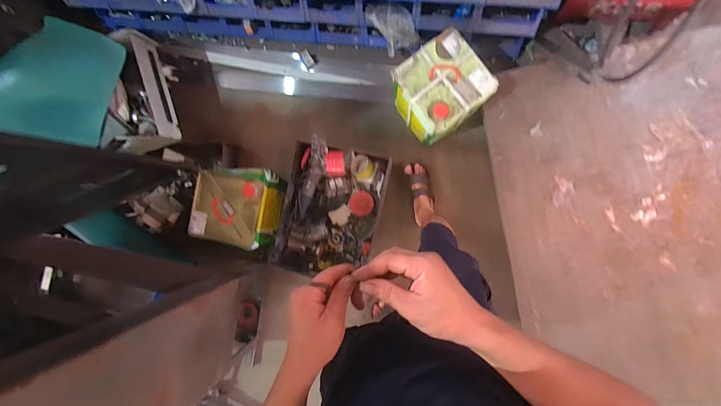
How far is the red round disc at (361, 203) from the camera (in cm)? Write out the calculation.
Opposite edges: (347, 203), (375, 203)
Real size ≈ 10.9 cm
Apparent size = 375 - 347 = 28 px
Focal length ≈ 320 px
Distance from the camera = focal length × real size / apparent size = 320 × 10.9 / 28 = 124.6 cm
